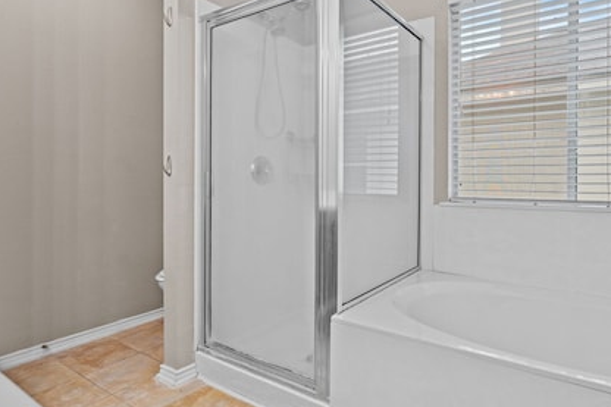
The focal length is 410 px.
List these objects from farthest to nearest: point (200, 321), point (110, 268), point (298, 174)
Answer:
point (110, 268)
point (200, 321)
point (298, 174)

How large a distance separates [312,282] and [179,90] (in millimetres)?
1166

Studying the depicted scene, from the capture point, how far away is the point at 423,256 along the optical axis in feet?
7.65

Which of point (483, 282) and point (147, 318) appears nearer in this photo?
point (483, 282)

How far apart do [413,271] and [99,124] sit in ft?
6.91

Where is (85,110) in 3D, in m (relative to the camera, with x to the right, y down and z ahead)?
(-1.31, -0.57, 2.58)

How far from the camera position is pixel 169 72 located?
208cm

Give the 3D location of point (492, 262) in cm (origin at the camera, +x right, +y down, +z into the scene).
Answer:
(101, 31, 209)

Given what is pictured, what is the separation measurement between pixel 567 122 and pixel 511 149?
288 millimetres

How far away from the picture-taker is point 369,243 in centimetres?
192

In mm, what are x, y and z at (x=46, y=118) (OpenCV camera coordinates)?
(-1436, -487, 2424)

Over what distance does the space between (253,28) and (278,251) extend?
1.09 metres

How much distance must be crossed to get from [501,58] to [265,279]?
1.69 m

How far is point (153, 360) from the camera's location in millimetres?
2406

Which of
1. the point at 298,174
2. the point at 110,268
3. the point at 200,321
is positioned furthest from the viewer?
the point at 110,268

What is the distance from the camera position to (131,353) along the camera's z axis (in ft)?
8.23

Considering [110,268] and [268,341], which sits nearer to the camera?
[268,341]

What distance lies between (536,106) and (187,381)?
2.25 meters

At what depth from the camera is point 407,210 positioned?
2216 millimetres

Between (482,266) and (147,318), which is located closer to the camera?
(482,266)

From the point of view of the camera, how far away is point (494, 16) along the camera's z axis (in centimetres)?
203

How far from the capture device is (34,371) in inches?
92.2

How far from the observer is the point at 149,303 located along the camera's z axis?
300 cm
